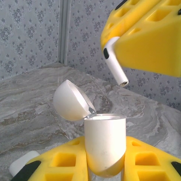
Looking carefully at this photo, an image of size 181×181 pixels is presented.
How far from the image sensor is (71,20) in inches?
30.97

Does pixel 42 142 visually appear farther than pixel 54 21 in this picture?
No

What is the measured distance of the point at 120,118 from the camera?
71 mm

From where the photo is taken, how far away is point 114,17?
4.08 inches

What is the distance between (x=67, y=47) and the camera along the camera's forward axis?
33.81 inches

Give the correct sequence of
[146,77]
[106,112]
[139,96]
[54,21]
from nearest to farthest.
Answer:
[106,112] → [139,96] → [146,77] → [54,21]

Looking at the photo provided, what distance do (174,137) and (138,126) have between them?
12.2 cm

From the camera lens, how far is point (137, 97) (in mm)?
641

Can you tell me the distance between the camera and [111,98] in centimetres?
60.7

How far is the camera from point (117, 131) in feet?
0.217

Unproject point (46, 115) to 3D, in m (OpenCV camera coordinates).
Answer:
(-0.134, 0.076, 0.470)

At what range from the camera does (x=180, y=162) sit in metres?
0.058

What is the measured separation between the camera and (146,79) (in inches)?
27.60

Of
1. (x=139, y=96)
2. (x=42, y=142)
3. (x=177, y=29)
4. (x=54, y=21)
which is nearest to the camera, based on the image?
(x=177, y=29)

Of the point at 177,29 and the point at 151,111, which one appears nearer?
the point at 177,29

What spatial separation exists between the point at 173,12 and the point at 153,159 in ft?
0.236

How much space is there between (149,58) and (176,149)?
0.449 metres

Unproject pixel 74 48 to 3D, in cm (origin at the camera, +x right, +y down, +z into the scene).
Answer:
(-9.1, -23.7, 84.3)

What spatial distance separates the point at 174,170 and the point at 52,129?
0.403m

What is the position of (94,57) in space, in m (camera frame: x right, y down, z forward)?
(0.022, -0.177, 0.798)

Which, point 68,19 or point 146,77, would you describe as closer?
point 146,77

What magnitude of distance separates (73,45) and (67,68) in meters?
0.144

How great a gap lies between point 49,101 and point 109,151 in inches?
19.27
